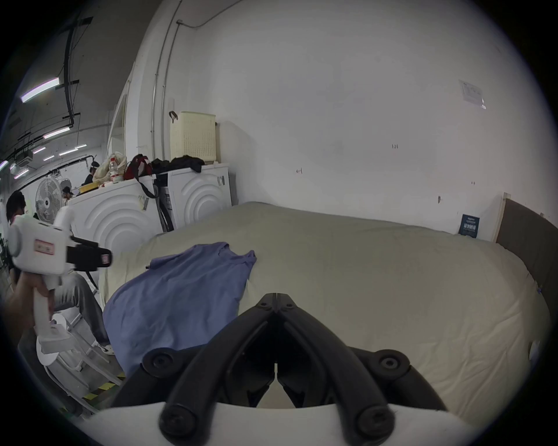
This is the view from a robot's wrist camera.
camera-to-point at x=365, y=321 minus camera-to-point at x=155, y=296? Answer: -2.7 inches.
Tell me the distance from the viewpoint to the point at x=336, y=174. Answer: 39.6 inches.
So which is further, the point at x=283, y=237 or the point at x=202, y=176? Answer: The point at x=202, y=176.
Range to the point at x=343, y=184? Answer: 39.4 inches.
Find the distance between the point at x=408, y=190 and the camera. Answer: 31.1 inches.
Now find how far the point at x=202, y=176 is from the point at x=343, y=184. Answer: 38.3 inches.
